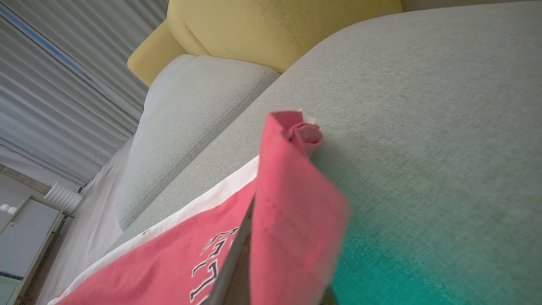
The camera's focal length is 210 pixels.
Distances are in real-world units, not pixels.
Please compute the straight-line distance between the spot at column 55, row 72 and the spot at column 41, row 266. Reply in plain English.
Straight-line distance, the spot at column 55, row 72 to the spot at column 41, row 266: 2.30m.
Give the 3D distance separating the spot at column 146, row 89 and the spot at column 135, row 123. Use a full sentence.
The direct distance between the spot at column 146, row 89 and the spot at column 135, row 123 works out to 0.54m.
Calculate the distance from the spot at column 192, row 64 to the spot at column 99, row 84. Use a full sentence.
Going straight from the spot at column 192, row 64 to the spot at column 99, row 84 covers 2.57m.
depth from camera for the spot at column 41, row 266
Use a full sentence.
From where the picture was taken, the spot at column 41, row 266 is about 2.10m away.
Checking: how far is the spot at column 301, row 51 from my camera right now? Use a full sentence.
The z-distance from the camera to the spot at column 301, row 51 is 0.44m.
